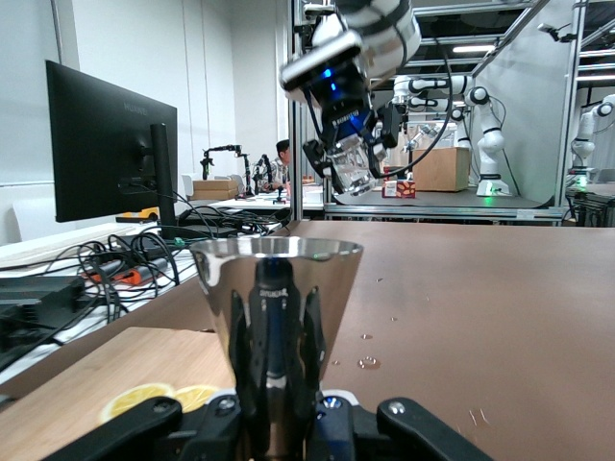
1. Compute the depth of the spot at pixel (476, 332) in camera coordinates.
roughly 0.484 m
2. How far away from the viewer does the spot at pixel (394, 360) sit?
roughly 0.417 m
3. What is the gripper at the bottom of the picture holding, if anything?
A shiny metal cup
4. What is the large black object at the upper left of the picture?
It is a computer monitor, seen from behind.
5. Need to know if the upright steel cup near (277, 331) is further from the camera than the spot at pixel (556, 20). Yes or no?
no
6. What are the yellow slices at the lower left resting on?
The yellow slices are on a light wooden board.
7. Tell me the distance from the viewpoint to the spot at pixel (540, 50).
roughly 2.129 m
